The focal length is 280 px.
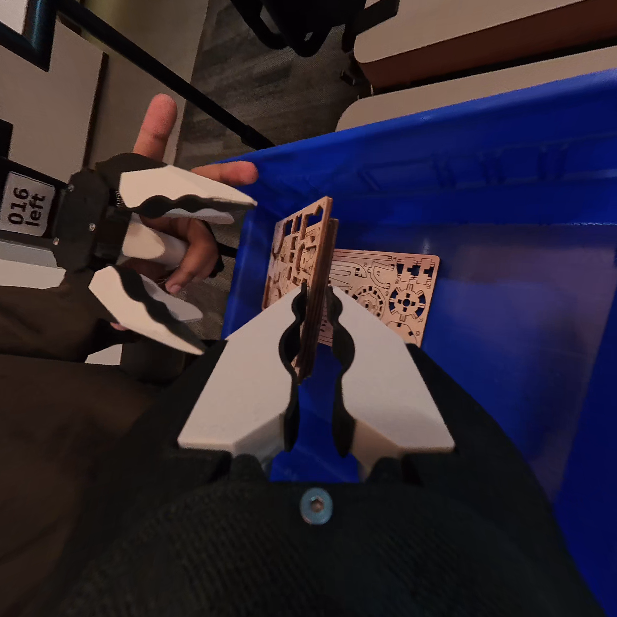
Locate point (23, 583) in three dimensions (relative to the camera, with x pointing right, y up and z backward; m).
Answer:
(-0.250, -0.241, -0.251)

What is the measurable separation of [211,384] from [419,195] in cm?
17.0

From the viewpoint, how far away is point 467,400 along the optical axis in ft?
0.238

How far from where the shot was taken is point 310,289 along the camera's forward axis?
14.4cm

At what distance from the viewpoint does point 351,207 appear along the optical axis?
0.741ft

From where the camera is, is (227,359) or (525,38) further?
(525,38)

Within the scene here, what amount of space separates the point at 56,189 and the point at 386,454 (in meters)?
0.275

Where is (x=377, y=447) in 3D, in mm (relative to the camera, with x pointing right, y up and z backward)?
(17, -34, -67)

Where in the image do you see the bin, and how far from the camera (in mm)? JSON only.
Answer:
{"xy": [526, 195], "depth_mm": 147}

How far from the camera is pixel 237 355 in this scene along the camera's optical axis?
3.50 inches

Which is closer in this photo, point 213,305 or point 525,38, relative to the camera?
point 525,38

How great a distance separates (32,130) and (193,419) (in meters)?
5.062

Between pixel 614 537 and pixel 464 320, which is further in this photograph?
pixel 464 320

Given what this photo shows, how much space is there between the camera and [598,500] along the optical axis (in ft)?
0.385

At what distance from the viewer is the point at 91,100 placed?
366.4 cm

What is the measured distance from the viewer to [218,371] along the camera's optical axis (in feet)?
0.273

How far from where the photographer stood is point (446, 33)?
0.703ft

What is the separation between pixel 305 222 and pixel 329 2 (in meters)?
0.704
